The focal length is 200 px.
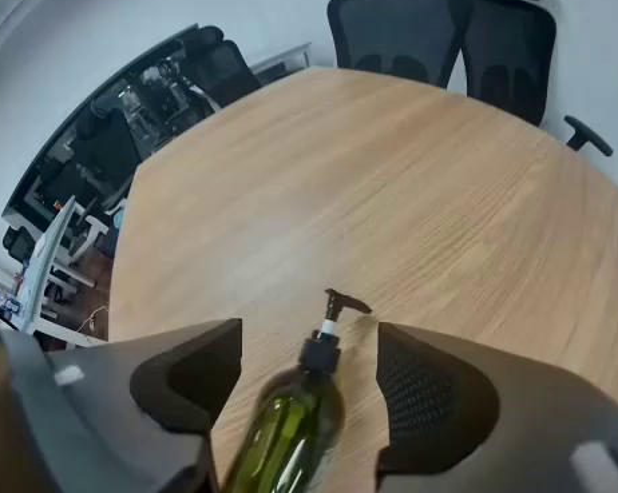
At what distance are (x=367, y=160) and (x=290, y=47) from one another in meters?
1.575

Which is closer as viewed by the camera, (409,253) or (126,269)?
(409,253)

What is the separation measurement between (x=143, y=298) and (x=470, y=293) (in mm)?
367

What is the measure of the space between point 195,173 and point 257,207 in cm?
20.6

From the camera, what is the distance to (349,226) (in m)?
0.202

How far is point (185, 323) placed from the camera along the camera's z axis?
19.5cm

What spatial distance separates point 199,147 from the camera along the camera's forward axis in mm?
414

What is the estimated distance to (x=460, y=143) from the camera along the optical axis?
0.216 m

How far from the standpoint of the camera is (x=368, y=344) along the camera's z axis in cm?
14.5

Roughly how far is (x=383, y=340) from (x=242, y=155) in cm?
35.7

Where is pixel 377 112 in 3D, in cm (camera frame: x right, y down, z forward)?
(12.1, -23.4, 30.1)

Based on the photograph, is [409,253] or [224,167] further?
[224,167]

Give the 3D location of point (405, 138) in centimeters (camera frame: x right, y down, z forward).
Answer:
(13.9, -15.4, 24.8)

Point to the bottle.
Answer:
[277, 442]

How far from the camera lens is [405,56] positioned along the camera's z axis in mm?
412

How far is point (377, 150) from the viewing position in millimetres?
249

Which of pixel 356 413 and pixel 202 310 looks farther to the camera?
pixel 202 310

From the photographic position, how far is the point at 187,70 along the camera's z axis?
2.509 feet
